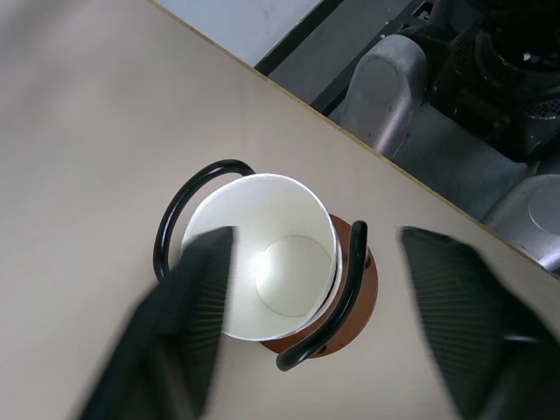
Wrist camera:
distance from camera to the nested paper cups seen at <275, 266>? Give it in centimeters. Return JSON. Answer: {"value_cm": 21.7}
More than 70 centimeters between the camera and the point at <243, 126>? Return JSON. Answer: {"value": false}
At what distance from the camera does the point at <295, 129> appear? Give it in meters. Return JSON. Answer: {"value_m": 0.293}
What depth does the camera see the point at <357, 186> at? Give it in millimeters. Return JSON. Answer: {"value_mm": 268}
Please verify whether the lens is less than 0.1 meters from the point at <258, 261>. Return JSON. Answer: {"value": false}
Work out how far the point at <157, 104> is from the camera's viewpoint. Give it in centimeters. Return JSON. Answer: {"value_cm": 33.0}
